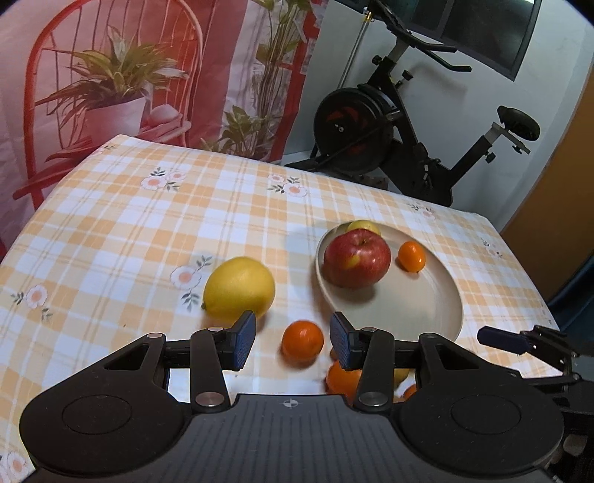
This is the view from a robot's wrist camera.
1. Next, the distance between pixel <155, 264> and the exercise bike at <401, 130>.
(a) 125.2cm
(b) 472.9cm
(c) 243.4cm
a
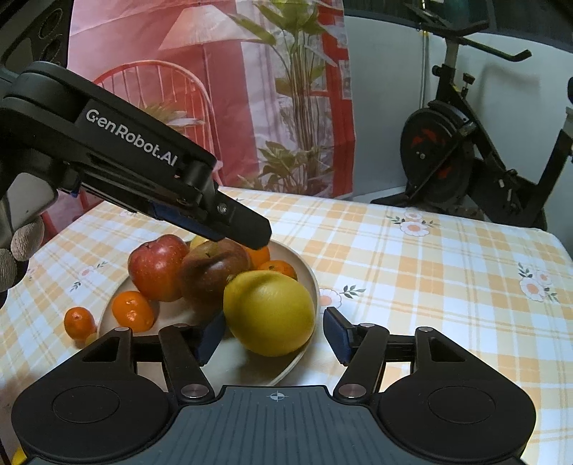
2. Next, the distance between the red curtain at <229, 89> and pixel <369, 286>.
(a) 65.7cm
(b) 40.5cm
a
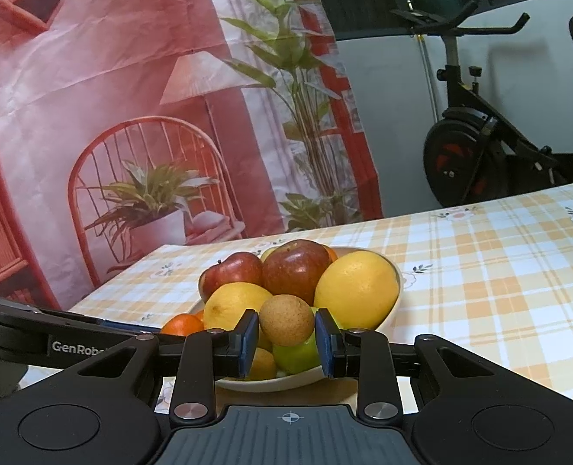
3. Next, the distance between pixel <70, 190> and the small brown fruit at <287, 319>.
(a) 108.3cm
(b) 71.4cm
b
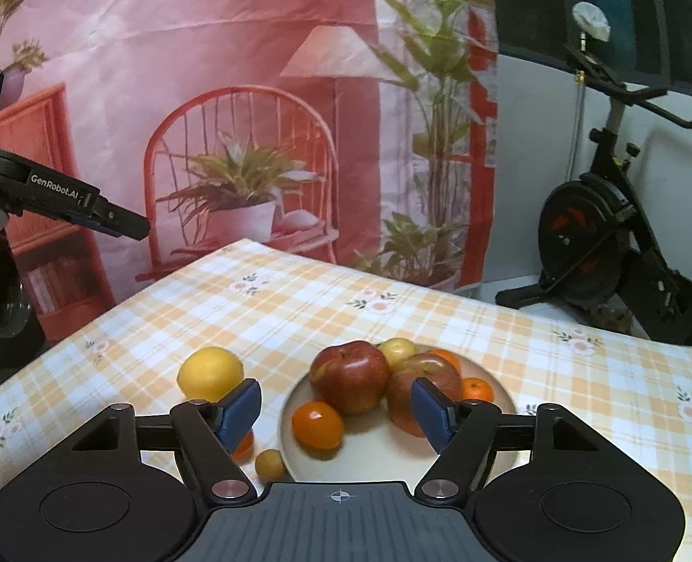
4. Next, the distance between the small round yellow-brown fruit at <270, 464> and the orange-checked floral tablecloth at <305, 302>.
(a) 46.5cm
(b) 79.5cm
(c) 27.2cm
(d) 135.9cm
c
